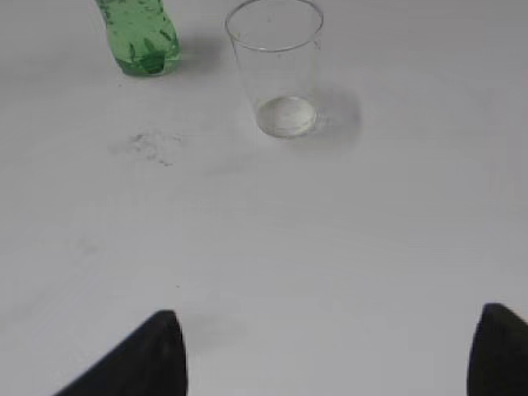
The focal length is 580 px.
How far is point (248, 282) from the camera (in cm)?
39.7
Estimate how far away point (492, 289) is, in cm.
39.1
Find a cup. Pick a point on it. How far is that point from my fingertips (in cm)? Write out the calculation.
Where the fingertips would meet: at (329, 356), depth ≈ 12.1 cm
Cup: at (274, 28), depth ≈ 46.2 cm
Forward = object depth - fingertip depth = 46.2 - 12.1 = 34.1 cm
Right of the fingertips ≈ -4.7 cm
Down from the fingertips ≈ -19.1 cm
Distance = sqrt(forward^2 + right^2 + down^2) = sqrt(34.1^2 + (-4.7)^2 + (-19.1)^2) = 39.4 cm
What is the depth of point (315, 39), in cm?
42.0
